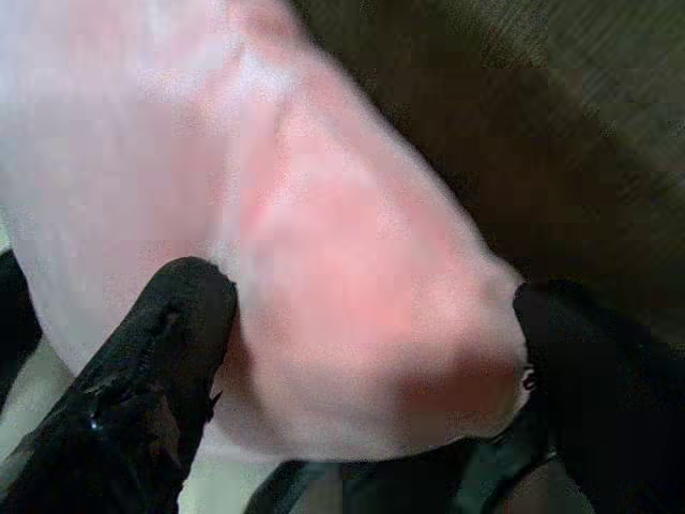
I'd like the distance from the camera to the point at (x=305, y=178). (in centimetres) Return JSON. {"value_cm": 9.4}
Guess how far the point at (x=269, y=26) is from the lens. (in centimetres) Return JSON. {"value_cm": 10.4}
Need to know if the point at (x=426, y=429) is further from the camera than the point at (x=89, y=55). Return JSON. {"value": false}
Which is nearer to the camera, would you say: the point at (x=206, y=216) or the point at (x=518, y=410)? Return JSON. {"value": "point at (x=518, y=410)"}
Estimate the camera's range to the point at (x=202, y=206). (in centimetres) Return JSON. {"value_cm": 10.9}
